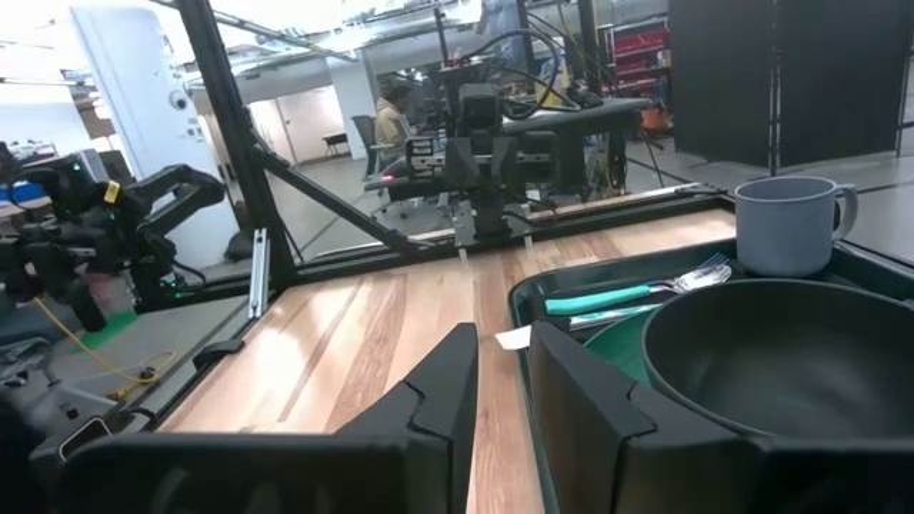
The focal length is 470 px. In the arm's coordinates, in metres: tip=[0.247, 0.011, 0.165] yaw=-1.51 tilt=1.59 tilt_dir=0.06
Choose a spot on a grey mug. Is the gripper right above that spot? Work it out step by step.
Grey mug: at (786, 204)
Spot straight below the gripper: below the image
Error right in the image: about 0.288 m
Error up in the image: about 0.333 m
Image right, in the arm's axes = (cos(yaw), sin(yaw)) = (cos(-1.51), sin(-1.51)) = (0.061, -0.998)
Image up, in the arm's axes = (-sin(yaw), cos(yaw)) = (0.998, 0.061)
Move = error right * image right + error up * image up = 0.288 * (0.061, -0.998) + 0.333 * (0.998, 0.061) = (0.350, -0.267) m
Target = tip + move = (0.247, 0.011) + (0.350, -0.267) = (0.597, -0.256) m
Distance to move = sqrt(0.350^2 + (-0.267)^2) = 0.440 m
Lined up (within 0.02 m)? 0.440 >= 0.02, so no
